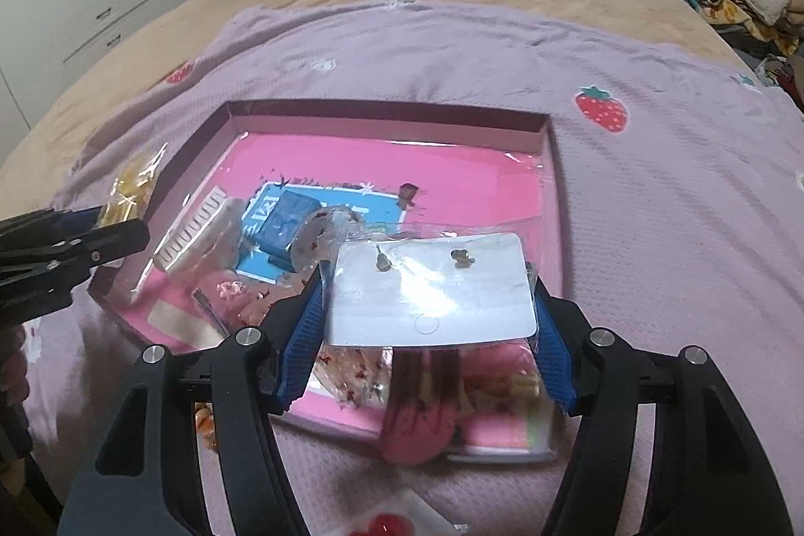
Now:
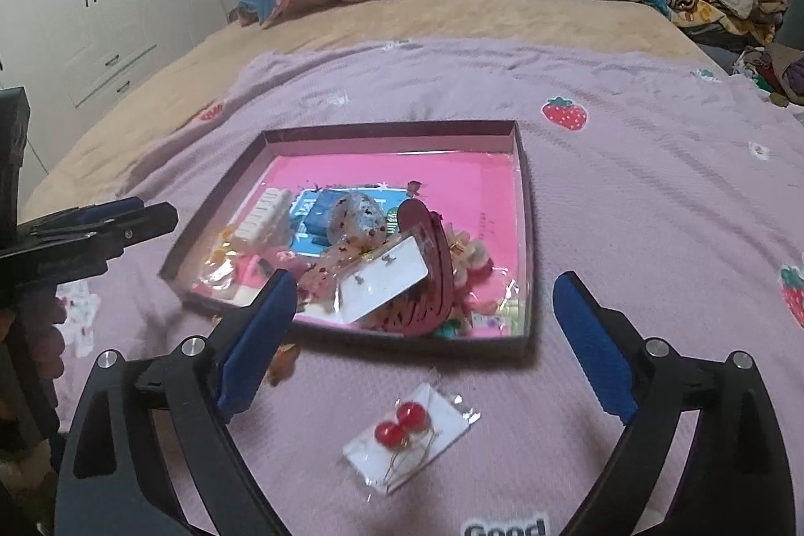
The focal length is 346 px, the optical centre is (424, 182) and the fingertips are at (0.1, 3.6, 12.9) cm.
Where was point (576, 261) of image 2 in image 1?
[614, 309]
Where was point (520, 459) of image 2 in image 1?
out of view
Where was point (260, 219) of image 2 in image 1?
[209, 217]
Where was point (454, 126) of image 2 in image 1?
[466, 113]
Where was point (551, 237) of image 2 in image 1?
[587, 277]
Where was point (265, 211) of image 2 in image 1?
[217, 207]
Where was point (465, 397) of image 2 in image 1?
[458, 504]
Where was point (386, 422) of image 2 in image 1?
[358, 533]
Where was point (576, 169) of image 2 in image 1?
[618, 187]
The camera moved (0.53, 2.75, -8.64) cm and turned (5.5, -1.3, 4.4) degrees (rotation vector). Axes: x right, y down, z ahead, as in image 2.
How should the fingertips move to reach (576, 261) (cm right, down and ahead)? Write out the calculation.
Match in image 1: (614, 309)
Lens distortion: too large to triangulate
Depth: about 24.2 cm
Right of the camera: about 11.6 cm
Down from the camera: about 6.0 cm
Offset = (right, down, depth) - fingertips = (11.6, 6.0, 24.2) - (0.1, 3.6, 12.9) = (11.5, 2.4, 11.3) cm
Between the fingers? no
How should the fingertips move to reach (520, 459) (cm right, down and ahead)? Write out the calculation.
Match in image 1: out of view, so can't triangulate
Depth: about 14.4 cm
Right of the camera: about 5.4 cm
Down from the camera: about 15.8 cm
Offset = (right, down, depth) - fingertips = (5.4, 15.8, 14.4) - (0.1, 3.6, 12.9) = (5.3, 12.2, 1.5) cm
Between the fingers? no
